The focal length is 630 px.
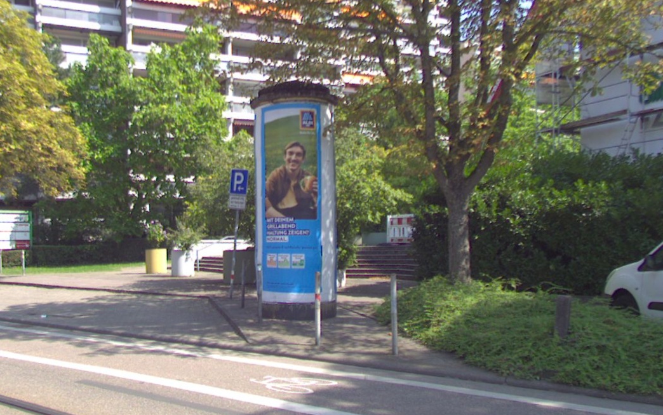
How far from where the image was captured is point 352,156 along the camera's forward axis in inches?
619

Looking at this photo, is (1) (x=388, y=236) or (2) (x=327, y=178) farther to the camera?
(1) (x=388, y=236)

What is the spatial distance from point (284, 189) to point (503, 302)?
416 centimetres

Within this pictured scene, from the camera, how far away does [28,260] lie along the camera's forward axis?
99.4 feet

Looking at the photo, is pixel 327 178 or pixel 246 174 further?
pixel 246 174

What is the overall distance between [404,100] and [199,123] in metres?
20.6

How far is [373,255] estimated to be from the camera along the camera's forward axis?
22.7m

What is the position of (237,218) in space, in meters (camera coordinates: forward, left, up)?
(18.55, 2.77, -0.32)

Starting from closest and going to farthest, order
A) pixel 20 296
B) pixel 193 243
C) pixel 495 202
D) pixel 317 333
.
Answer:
pixel 317 333
pixel 495 202
pixel 20 296
pixel 193 243

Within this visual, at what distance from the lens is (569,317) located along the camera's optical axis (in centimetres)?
743

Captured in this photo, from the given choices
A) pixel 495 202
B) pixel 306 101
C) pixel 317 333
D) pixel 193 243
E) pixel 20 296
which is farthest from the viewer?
pixel 193 243

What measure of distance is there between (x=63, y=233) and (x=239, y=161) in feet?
73.5

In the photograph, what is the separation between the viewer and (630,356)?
274 inches

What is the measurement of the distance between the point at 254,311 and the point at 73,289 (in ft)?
28.7

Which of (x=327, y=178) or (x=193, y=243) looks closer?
(x=327, y=178)

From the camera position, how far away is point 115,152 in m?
29.8

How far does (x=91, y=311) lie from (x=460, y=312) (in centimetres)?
846

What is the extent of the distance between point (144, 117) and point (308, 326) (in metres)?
21.1

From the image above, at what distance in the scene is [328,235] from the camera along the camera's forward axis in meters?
11.6

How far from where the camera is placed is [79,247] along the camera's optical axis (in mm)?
34456

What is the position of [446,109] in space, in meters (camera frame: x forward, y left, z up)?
(10.41, -1.74, 1.47)

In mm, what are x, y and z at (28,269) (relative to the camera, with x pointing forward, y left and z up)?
(30445, 15478, -3044)

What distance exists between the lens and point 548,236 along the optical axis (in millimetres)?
14243
